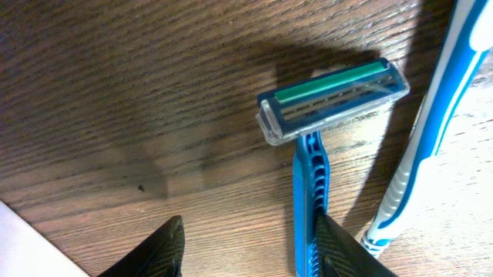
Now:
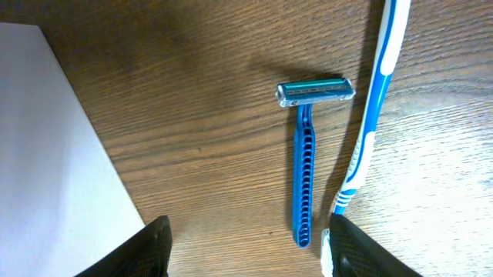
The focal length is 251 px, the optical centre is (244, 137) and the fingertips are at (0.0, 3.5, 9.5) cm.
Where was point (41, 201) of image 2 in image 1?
out of view
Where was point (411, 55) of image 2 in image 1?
out of view
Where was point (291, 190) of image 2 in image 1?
[290, 232]
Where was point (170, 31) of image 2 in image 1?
out of view
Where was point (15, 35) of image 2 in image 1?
out of view
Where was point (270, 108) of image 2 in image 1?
[246, 120]
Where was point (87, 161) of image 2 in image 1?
out of view
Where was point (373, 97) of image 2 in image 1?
[443, 94]
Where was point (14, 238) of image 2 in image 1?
out of view
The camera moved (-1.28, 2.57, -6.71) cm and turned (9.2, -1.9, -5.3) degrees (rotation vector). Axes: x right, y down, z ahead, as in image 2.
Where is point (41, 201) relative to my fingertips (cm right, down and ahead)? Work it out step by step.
Match in image 1: out of view, so can't triangulate
Estimated depth: about 13.0 cm
Right of the camera = (x - centre x) * depth / focal length = (41 - 244) * 13.0 / 251 = -10.5 cm
Down from the camera = (y - centre y) * depth / focal length = (201 - 137) * 13.0 / 251 = 3.3 cm
Offset = (right, down, depth) - fingertips = (-10.5, 3.3, 13.0) - (0.0, 3.5, 9.5) = (-10.5, -0.2, 3.5) cm
Is that point where the fingertips would close? no
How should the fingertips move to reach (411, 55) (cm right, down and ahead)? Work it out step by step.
Match in image 1: out of view, so can't triangulate
Estimated depth: about 13.1 cm
Right of the camera: about 8.9 cm
Down from the camera: about -4.3 cm
Offset = (right, down, depth) - fingertips = (8.9, -4.3, 13.1) - (0.0, 3.5, 9.5) = (8.9, -7.8, 3.6) cm
Is that point where the fingertips would close? no
